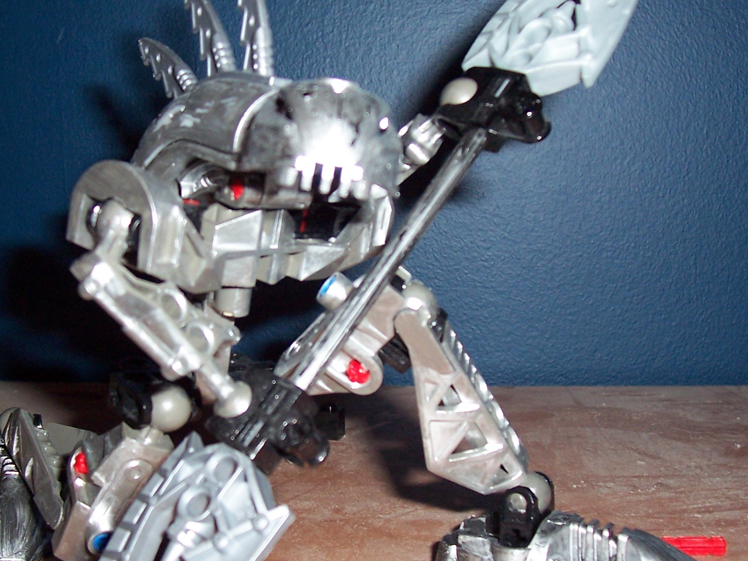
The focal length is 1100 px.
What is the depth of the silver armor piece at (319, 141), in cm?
23.6
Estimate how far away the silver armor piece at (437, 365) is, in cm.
25.1
